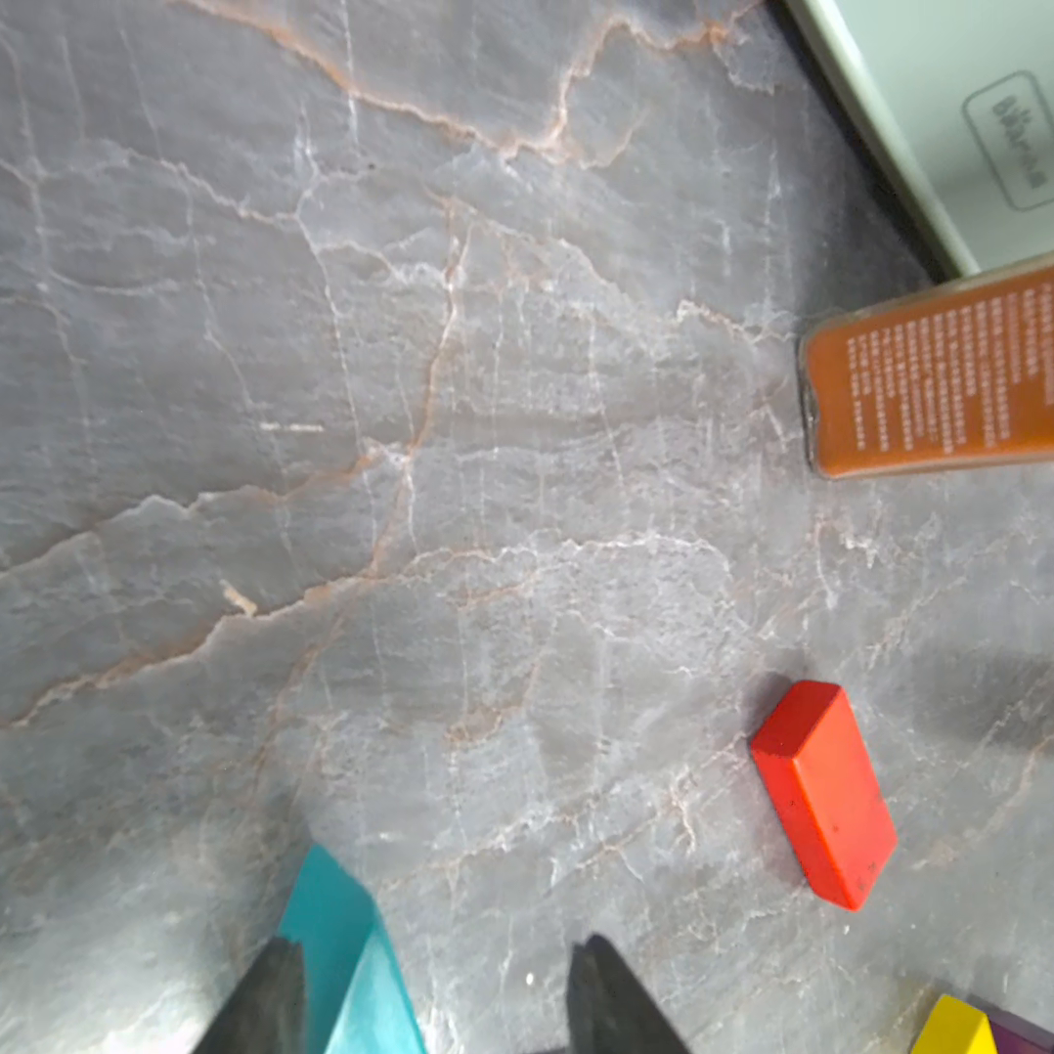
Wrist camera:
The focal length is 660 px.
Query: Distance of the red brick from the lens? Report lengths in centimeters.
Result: 18.0 centimetres
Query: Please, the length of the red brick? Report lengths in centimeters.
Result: 6.5 centimetres
